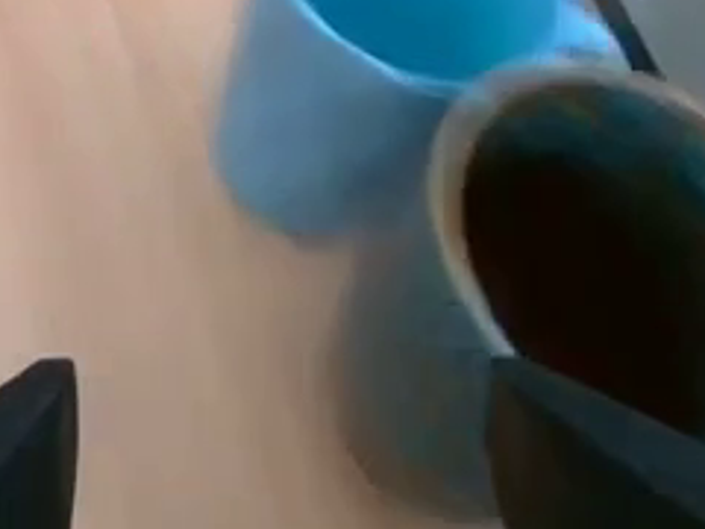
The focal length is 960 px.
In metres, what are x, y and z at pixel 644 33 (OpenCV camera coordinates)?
(0.591, -0.478, 2.065)

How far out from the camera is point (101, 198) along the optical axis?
30.4 cm

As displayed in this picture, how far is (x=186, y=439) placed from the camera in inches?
11.06

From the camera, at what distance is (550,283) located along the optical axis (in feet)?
0.911

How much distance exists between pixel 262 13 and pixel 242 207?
81mm

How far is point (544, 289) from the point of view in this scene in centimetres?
27.7

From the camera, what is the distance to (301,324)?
31.4cm

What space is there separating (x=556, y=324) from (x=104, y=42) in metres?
0.182

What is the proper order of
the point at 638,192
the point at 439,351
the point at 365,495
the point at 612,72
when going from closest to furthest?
the point at 439,351 → the point at 612,72 → the point at 638,192 → the point at 365,495

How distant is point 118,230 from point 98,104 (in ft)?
0.161

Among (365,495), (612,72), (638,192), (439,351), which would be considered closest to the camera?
(439,351)

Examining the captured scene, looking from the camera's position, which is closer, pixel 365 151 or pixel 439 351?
pixel 439 351

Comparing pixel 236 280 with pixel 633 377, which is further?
pixel 236 280

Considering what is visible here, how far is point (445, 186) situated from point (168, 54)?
168 mm

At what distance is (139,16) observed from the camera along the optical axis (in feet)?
1.123

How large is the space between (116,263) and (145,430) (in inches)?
2.16

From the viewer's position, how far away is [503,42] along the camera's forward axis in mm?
293

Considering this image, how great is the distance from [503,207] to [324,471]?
0.097 meters

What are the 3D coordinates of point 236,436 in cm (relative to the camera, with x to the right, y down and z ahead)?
(-3.6, 5.2, 28.8)

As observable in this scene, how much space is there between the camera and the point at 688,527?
0.075 metres

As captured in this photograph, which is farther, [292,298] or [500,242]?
[292,298]

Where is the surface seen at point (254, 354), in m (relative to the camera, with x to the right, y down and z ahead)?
(-0.032, 0.028, 0.303)

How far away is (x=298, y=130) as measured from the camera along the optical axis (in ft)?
0.901
